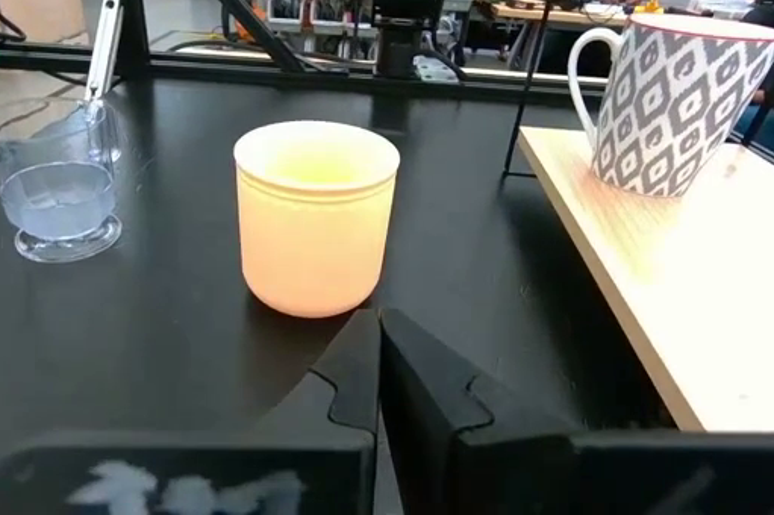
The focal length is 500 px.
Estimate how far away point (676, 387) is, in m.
0.192
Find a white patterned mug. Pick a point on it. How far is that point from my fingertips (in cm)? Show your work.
Where the fingertips would meet: at (375, 329), depth ≈ 10.9 cm
White patterned mug: at (680, 99), depth ≈ 28.9 cm
Forward = object depth - fingertip depth = 28.9 - 10.9 = 18.0 cm
Right of the fingertips ≈ 19.8 cm
Down from the fingertips ≈ -10.5 cm
Straight-line distance = √(forward² + right² + down²) = √(18.0² + 19.8² + (-10.5)²) = 28.7 cm
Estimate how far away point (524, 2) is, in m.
2.015
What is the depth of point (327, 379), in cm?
7.2
